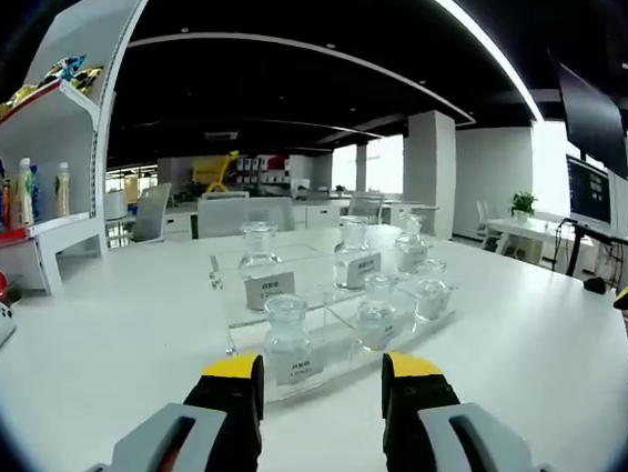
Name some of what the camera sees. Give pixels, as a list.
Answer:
- transparent reagent rack (325, 327)

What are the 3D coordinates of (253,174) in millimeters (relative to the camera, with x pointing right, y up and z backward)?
(-1477, 1488, -5461)

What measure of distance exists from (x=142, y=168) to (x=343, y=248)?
5.932 metres

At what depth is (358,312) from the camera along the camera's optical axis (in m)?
0.244

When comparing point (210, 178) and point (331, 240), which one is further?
point (210, 178)

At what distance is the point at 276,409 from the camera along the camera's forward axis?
0.561ft

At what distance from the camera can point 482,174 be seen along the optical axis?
3.806m

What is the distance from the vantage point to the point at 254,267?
220 mm

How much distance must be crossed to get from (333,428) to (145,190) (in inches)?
72.02

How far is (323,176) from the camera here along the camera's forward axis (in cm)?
555.1

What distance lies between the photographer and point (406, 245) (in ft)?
1.077

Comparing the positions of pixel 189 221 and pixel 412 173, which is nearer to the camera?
pixel 189 221

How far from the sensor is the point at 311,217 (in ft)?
8.139

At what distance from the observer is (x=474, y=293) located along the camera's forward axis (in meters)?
0.389

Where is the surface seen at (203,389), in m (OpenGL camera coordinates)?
(-0.042, -0.057, -0.067)

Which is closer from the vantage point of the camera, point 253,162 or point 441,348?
point 441,348

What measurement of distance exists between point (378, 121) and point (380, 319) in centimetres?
524.6

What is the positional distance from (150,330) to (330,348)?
0.885ft
